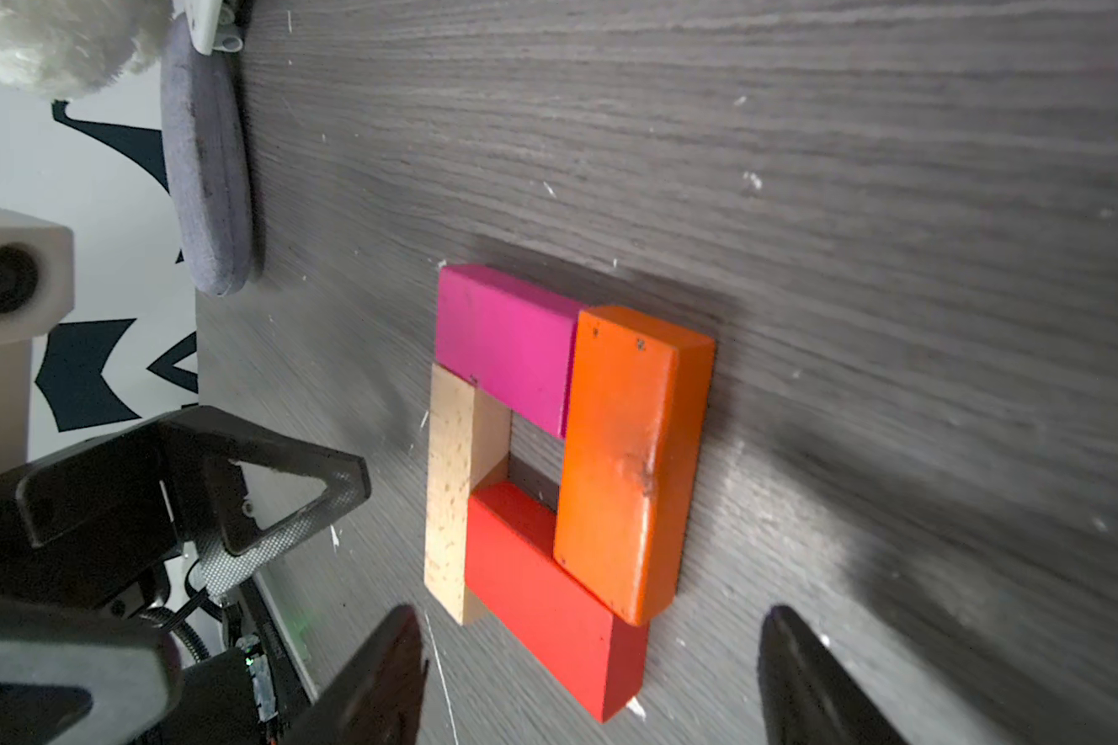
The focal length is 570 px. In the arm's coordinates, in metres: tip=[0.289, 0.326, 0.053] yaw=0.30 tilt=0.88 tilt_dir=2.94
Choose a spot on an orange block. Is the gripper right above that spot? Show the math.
Orange block: pixel (643, 364)
Going straight down, the gripper lands at: (731, 552)
Gap right in the picture ≈ -0.011 m
Gap up in the picture ≈ 0.038 m
Picture right, in the arm's axes = (cos(yaw), sin(yaw)) = (cos(0.30), sin(0.30)) = (0.955, 0.296)
Picture up, in the arm's axes = (-sin(yaw), cos(yaw)) = (-0.296, 0.955)
Move = gap right × picture right + gap up × picture up = -0.011 × (0.955, 0.296) + 0.038 × (-0.296, 0.955) = (-0.022, 0.033) m
Goal = tip + move = (0.289, 0.326) + (-0.022, 0.033) = (0.267, 0.359) m
Distance to move = √((-0.022)² + 0.033²) = 0.040 m
Lined up (within 0.02 m)? 0.040 ≥ 0.02, so no
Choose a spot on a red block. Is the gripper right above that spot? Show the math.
Red block: pixel (571, 631)
Going straight down, the gripper lands at: (731, 552)
Gap right in the picture ≈ -0.035 m
Gap up in the picture ≈ -0.027 m
Picture right, in the arm's axes = (cos(yaw), sin(yaw)) = (cos(0.30), sin(0.30)) = (0.955, 0.296)
Picture up, in the arm's axes = (-sin(yaw), cos(yaw)) = (-0.296, 0.955)
Move = gap right × picture right + gap up × picture up = -0.035 × (0.955, 0.296) + (-0.027) × (-0.296, 0.955) = (-0.025, -0.036) m
Goal = tip + move = (0.289, 0.326) + (-0.025, -0.036) = (0.264, 0.290) m
Distance to move = √((-0.025)² + (-0.036)²) = 0.044 m
Lined up (within 0.02 m)? 0.044 ≥ 0.02, so no
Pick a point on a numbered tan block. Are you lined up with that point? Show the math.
Numbered tan block: pixel (470, 421)
Going straight down, the gripper lands at: (731, 552)
Gap right in the picture ≈ -0.078 m
Gap up in the picture ≈ 0.014 m
Picture right, in the arm's axes = (cos(yaw), sin(yaw)) = (cos(0.30), sin(0.30)) = (0.955, 0.296)
Picture up, in the arm's axes = (-sin(yaw), cos(yaw)) = (-0.296, 0.955)
Move = gap right × picture right + gap up × picture up = -0.078 × (0.955, 0.296) + 0.014 × (-0.296, 0.955) = (-0.079, -0.010) m
Goal = tip + move = (0.289, 0.326) + (-0.079, -0.010) = (0.210, 0.316) m
Distance to move = √((-0.079)² + (-0.010)²) = 0.080 m
Lined up (within 0.02 m)? 0.080 ≥ 0.02, so no
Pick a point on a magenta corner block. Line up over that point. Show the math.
Magenta corner block: pixel (503, 340)
Going straight down, the gripper lands at: (731, 552)
Gap right in the picture ≈ -0.059 m
Gap up in the picture ≈ 0.038 m
Picture right, in the arm's axes = (cos(yaw), sin(yaw)) = (cos(0.30), sin(0.30)) = (0.955, 0.296)
Picture up, in the arm's axes = (-sin(yaw), cos(yaw)) = (-0.296, 0.955)
Move = gap right × picture right + gap up × picture up = -0.059 × (0.955, 0.296) + 0.038 × (-0.296, 0.955) = (-0.068, 0.019) m
Goal = tip + move = (0.289, 0.326) + (-0.068, 0.019) = (0.221, 0.345) m
Distance to move = √((-0.068)² + 0.019²) = 0.071 m
Lined up already (within 0.02 m)? 0.071 ≥ 0.02, so no
